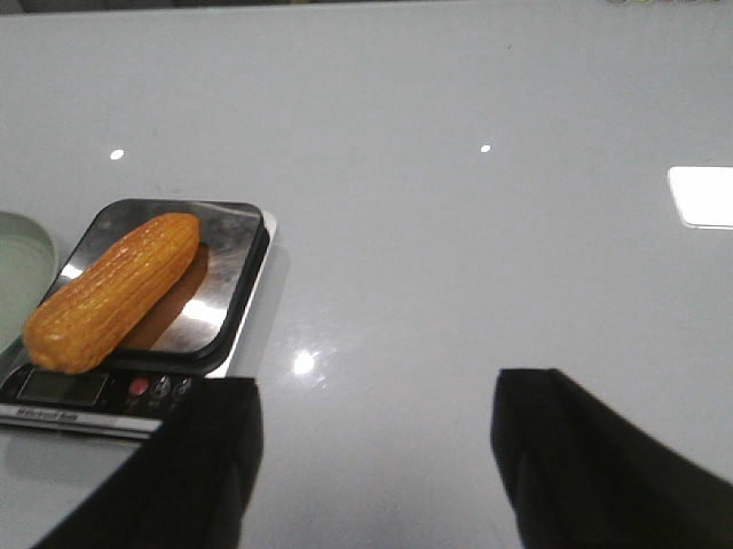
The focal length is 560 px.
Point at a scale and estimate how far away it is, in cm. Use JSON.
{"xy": [184, 340], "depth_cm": 36.0}
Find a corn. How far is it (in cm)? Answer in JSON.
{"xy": [77, 326], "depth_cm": 32.9}
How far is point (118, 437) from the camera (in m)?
0.335
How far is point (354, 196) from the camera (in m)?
0.494
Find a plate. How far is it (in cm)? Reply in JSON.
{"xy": [29, 254], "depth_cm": 46.8}
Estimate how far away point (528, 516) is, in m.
0.089
